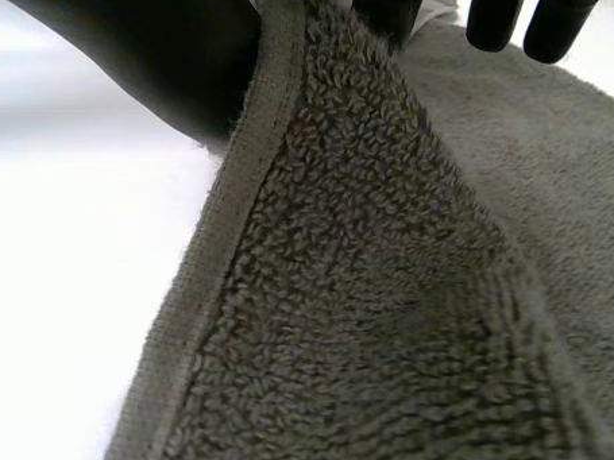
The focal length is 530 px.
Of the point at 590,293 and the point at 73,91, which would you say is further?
the point at 73,91

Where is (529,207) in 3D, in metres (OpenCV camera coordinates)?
(0.087, -0.009, 0.205)

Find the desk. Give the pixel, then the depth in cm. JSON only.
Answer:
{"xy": [24, 286], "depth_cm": 17.2}

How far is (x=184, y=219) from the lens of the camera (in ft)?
0.648

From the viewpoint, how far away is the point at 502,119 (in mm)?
254

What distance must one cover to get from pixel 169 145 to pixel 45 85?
74mm

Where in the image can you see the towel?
(360, 340)

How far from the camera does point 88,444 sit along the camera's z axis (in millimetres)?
142

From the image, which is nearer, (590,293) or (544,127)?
(590,293)

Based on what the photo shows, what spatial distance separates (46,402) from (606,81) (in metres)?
0.399

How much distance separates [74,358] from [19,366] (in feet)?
0.048

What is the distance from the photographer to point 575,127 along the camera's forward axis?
263 mm

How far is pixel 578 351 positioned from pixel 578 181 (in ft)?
0.307

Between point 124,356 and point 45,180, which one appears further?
point 45,180

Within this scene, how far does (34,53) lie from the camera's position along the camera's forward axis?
0.265 meters

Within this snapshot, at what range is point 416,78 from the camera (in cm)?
27.4

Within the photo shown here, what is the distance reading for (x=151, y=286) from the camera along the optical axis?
0.578ft

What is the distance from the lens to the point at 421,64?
29.2 centimetres

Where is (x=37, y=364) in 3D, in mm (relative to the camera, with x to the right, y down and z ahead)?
(-76, 38, 156)
